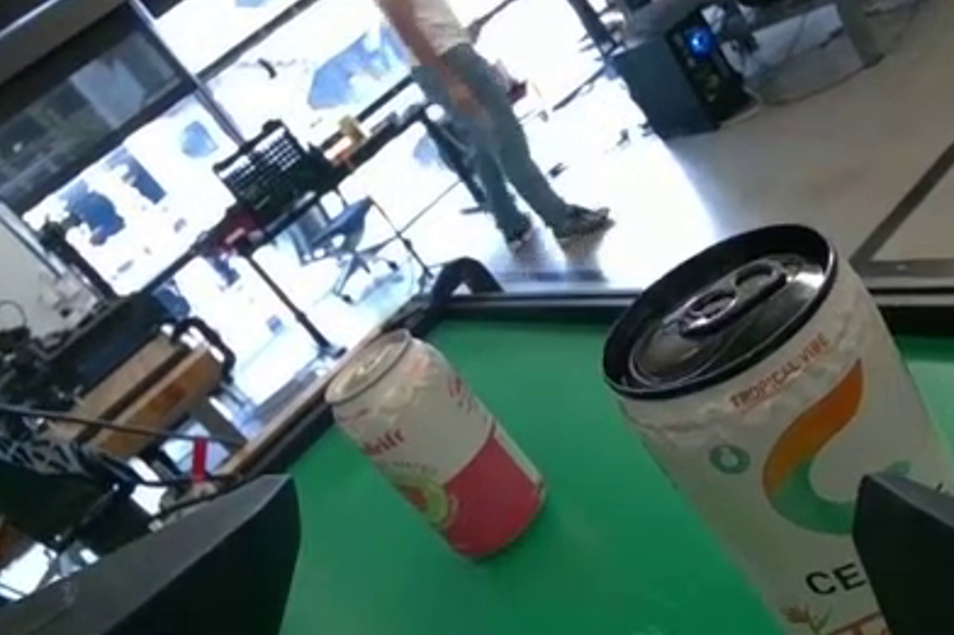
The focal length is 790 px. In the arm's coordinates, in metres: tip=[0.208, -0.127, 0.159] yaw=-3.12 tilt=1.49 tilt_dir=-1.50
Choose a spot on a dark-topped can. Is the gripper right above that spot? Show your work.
Dark-topped can: pixel (794, 475)
Spot straight below the gripper: below the picture
Offset right in the picture ≈ 0.024 m
Offset up in the picture ≈ 0.050 m
Picture right, in the arm's axes = (cos(yaw), sin(yaw)) = (cos(-3.12), sin(-3.12)) = (-1.000, -0.022)
Picture up, in the arm's axes = (-sin(yaw), cos(yaw)) = (0.022, -1.000)
Move = offset right · picture right + offset up · picture up = 0.024 · (-1.000, -0.022) + 0.050 · (0.022, -1.000) = (-0.023, -0.051) m
Target = tip + move = (0.208, -0.127) + (-0.023, -0.051) = (0.185, -0.178) m
Length of the move = √((-0.023)² + (-0.051)²) = 0.056 m
Lined up (within 0.02 m)? 0.056 ≥ 0.02, so no
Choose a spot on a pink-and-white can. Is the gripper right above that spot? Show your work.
Pink-and-white can: pixel (441, 448)
Spot straight below the gripper: below the picture
Offset right in the picture ≈ -0.121 m
Offset up in the picture ≈ 0.260 m
Picture right, in the arm's axes = (cos(yaw), sin(yaw)) = (cos(-3.12), sin(-3.12)) = (-1.000, -0.022)
Picture up, in the arm's axes = (-sin(yaw), cos(yaw)) = (0.022, -1.000)
Move = offset right · picture right + offset up · picture up = -0.121 · (-1.000, -0.022) + 0.260 · (0.022, -1.000) = (0.127, -0.257) m
Target = tip + move = (0.208, -0.127) + (0.127, -0.257) = (0.335, -0.384) m
Length of the move = √(0.127² + (-0.257)²) = 0.287 m
Lined up (within 0.02 m)? 0.287 ≥ 0.02, so no
